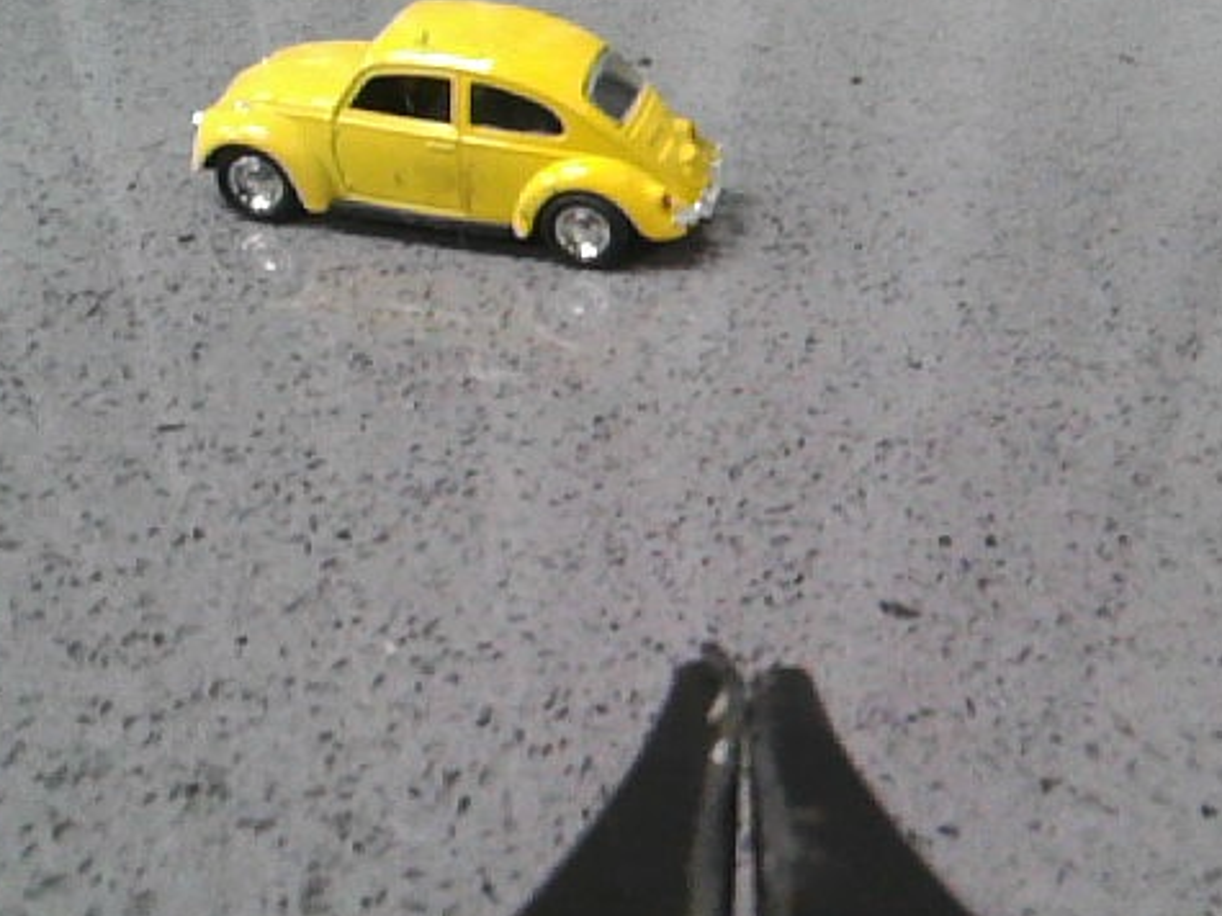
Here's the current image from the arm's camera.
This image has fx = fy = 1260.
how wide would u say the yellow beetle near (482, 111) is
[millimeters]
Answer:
46 mm.
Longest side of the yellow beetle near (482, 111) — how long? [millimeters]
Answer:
102 mm.
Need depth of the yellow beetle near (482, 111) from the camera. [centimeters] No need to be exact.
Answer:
25 cm.
